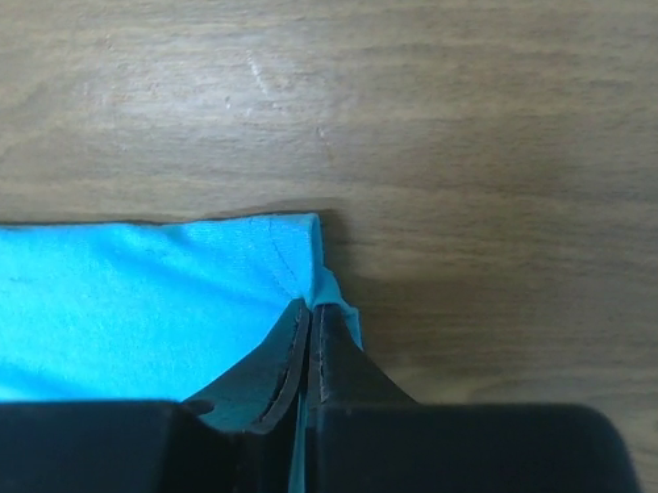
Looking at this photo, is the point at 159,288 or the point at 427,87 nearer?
the point at 427,87

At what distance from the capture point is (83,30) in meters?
0.15

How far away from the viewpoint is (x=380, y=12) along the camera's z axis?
12.6cm

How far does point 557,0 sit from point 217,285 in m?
0.12

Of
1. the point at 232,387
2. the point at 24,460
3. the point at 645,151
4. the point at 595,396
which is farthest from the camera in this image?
the point at 595,396

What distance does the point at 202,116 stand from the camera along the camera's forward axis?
146 mm

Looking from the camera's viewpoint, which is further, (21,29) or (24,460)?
(21,29)

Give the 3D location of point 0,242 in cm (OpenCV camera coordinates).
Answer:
(-11.1, -0.1, 17.5)

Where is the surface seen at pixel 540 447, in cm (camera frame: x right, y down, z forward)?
(1.3, 1.2, 3.2)

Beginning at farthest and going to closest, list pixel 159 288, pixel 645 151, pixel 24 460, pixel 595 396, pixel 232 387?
pixel 159 288 > pixel 595 396 > pixel 645 151 > pixel 232 387 > pixel 24 460

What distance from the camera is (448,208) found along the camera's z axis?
0.14 m

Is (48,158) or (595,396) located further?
(48,158)

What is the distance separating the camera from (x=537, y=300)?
0.14 metres

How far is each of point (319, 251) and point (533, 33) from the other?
76 millimetres

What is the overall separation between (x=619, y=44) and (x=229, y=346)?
0.430 ft

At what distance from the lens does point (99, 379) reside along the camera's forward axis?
180 millimetres

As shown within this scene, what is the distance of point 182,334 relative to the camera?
0.17 m

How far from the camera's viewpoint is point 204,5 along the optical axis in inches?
5.37

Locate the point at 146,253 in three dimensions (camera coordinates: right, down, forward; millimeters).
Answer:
(-56, 2, 160)

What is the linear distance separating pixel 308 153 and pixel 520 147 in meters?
0.05

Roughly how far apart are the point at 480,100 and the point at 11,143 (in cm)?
14.5

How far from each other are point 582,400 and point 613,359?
0.58 inches

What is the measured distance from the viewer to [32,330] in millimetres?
183
